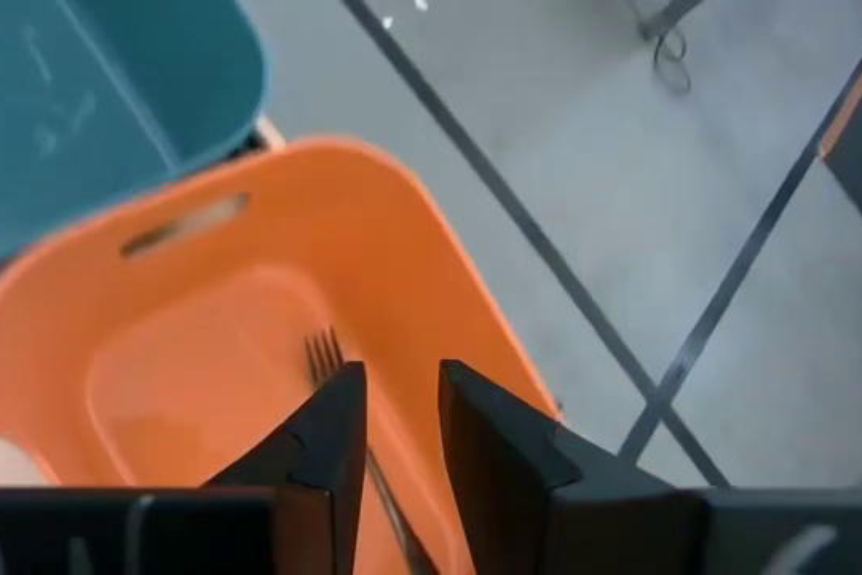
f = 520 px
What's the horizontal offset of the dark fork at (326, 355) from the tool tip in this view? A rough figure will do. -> Probably 3 cm left.
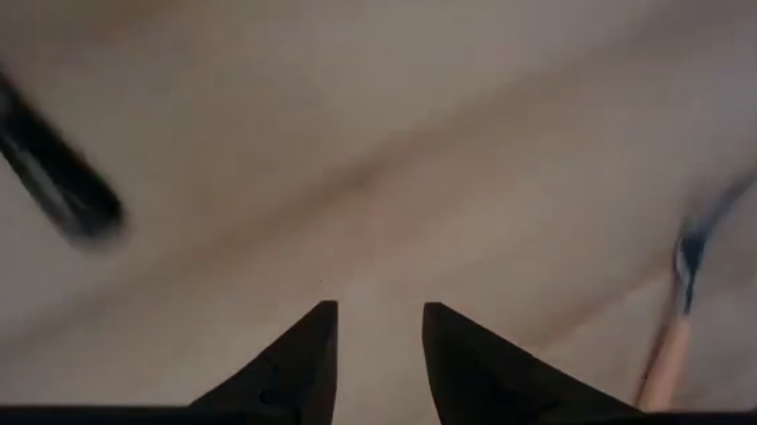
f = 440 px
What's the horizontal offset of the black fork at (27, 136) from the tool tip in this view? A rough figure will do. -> Probably 10 cm left.
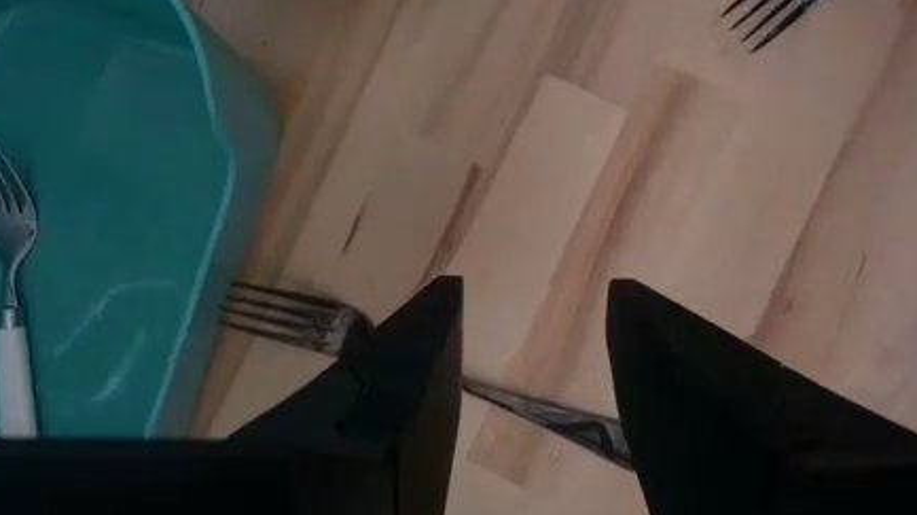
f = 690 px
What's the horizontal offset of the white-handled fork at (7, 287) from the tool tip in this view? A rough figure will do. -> Probably 23 cm left.
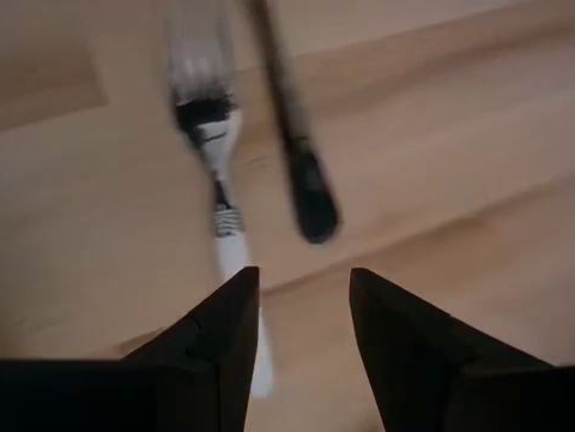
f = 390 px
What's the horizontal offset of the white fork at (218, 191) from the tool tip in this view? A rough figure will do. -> Probably 3 cm left.
